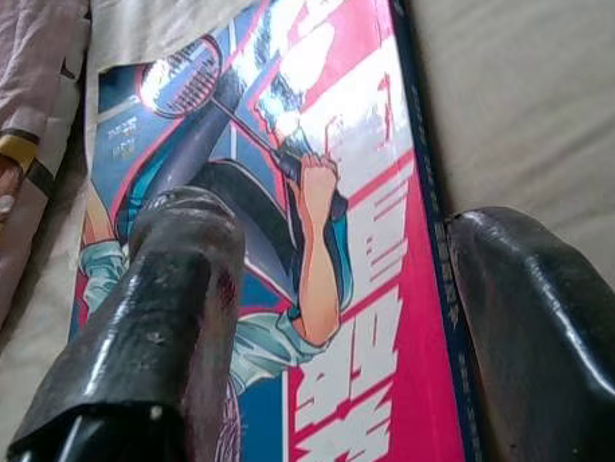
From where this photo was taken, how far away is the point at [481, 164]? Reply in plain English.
Relative to the camera, the point at [481, 164] sits at a depth of 5.9 in.
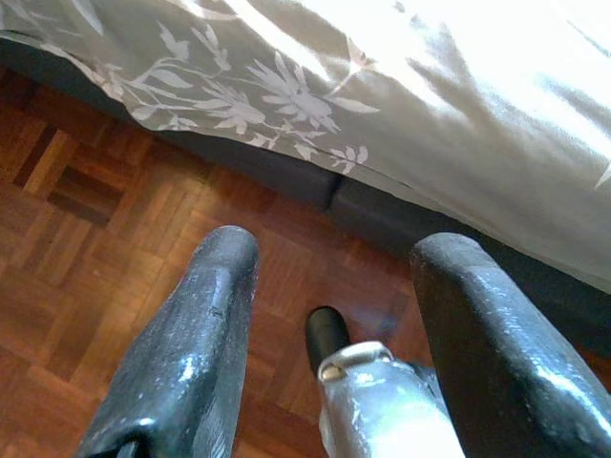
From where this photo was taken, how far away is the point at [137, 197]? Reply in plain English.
Relative to the camera, the point at [137, 197] sits at a depth of 28.1 in.
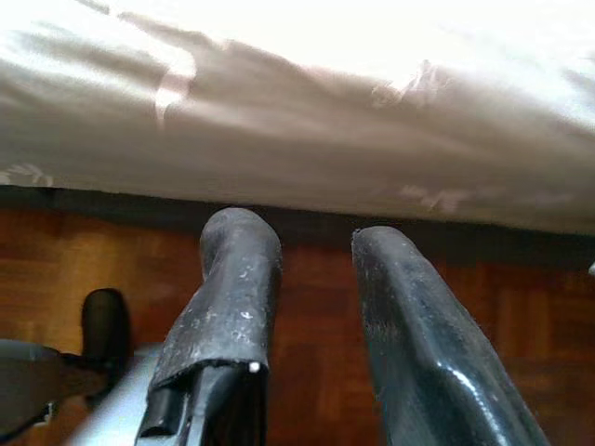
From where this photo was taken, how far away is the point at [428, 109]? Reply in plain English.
Relative to the camera, the point at [428, 109] sits at a depth of 11.9 in.
